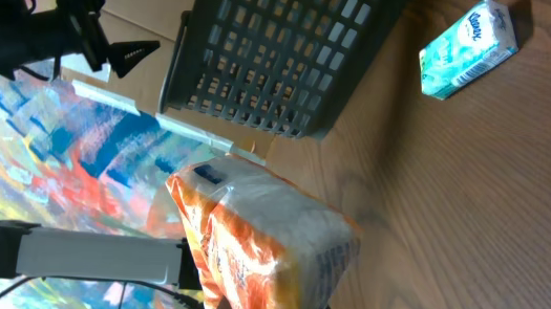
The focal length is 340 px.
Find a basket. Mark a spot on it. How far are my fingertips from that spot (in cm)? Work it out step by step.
Where the fingertips would meet: pixel (260, 305), depth ≈ 9.5 cm
Basket: pixel (275, 51), depth ≈ 49.9 cm
Ahead = object depth − fingertip depth = 49.9 − 9.5 = 40.4 cm
Right of the fingertips ≈ 2.1 cm
Down from the fingertips ≈ -22.4 cm
Straight-line distance = √(ahead² + right² + down²) = √(40.4² + 2.1² + (-22.4)²) = 46.2 cm
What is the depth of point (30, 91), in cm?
93.7
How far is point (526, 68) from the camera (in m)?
0.250
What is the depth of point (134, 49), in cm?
49.9
